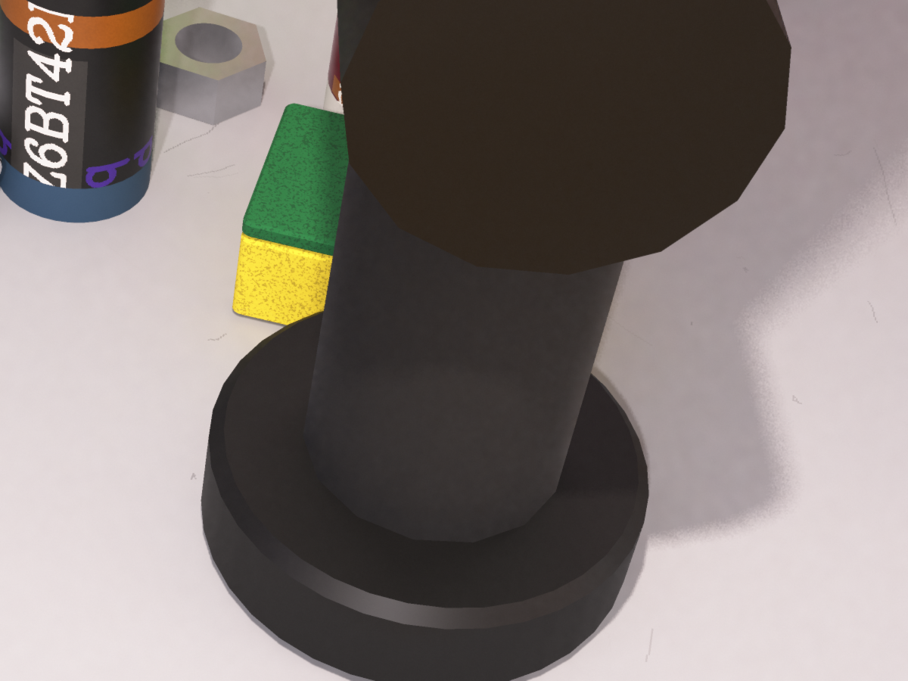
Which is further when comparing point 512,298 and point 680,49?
point 512,298

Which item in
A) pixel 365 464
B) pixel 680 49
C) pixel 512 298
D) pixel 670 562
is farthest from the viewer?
pixel 670 562

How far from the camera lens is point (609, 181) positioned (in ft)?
1.512

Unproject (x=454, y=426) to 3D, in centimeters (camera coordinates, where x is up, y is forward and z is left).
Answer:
(-2.2, 53.7, 0.0)

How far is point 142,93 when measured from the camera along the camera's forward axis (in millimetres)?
669

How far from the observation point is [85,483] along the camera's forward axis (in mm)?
608

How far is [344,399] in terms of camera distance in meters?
0.551

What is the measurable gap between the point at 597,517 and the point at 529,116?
17.2cm

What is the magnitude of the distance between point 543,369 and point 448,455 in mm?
37

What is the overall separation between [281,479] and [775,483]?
17.2cm

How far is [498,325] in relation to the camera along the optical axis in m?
0.512

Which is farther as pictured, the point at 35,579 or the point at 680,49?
the point at 35,579

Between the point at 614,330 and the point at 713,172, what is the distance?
0.780ft

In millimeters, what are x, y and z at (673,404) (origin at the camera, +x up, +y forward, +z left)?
(-21, 675, -72)

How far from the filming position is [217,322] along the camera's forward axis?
66.7 cm

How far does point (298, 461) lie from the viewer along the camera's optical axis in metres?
0.581

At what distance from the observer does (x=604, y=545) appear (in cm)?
57.7

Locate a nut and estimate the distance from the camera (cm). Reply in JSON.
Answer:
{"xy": [209, 66], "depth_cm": 73.2}
